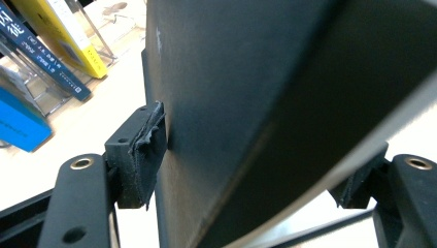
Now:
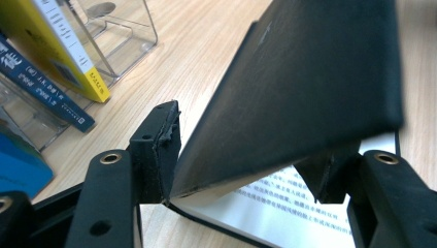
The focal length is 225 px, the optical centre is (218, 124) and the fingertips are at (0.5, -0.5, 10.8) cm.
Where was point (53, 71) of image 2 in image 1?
[62, 52]
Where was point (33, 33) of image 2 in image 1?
[42, 16]
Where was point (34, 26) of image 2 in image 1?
[41, 8]
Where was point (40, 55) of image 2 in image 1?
[51, 36]
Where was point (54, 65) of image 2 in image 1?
[61, 45]
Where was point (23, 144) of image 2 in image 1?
[31, 107]
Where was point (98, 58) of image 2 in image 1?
[101, 44]
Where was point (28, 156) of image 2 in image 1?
[33, 115]
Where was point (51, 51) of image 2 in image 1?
[56, 30]
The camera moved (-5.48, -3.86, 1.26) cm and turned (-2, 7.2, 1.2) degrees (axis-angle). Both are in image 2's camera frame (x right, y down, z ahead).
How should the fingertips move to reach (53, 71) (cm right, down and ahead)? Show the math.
In image 1: (62, 52)
Lens distortion: small
Corrected for the turn = (62, 52) rotated by (2, -7.2, -1.2) degrees = (12, 39)
Disparity in x = 12 - 53 = -41 px
Pixels from centre = 12 - 218 = -206 px
Depth = (focal length × move right - pixels from centre × move ahead) / disparity = (225 × (-5.48) - (-206) × 1.26) / (-41) = (-1233 - (-259.56)) / (-41) = -973.44 / (-41) = 23.7 cm
Right of the camera ≈ -17.7 cm
Down from the camera ≈ -5.6 cm
From the fingertips = (right, down, depth) - fingertips = (-17.7, -5.6, 23.7) - (0.5, -0.5, 10.8) = (-18.2, -5.1, 12.9) cm
Is that point where the fingertips would close? no
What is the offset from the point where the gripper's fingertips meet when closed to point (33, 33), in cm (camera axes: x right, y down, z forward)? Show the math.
In image 1: (42, 16)
Lens distortion: small
Corrected for the turn = (42, 16) rotated by (2, -7.2, -1.2) degrees = (-16, -3)
Disparity in x = -16 - 33 = -49 px
Pixels from centre = -16 - 218 = -234 px
Depth = (focal length × move right - pixels from centre × move ahead) / disparity = (225 × (-5.48) - (-234) × 1.26) / (-49) = (-1233 - (-294.84)) / (-49) = -938.16 / (-49) = 19.1 cm
Right of the camera ≈ -15.9 cm
Down from the camera ≈ -7.8 cm
From the fingertips = (right, down, depth) - fingertips = (-15.9, -7.8, 19.1) - (0.5, -0.5, 10.8) = (-16.4, -7.3, 8.3) cm
Is that point where the fingertips would close? no
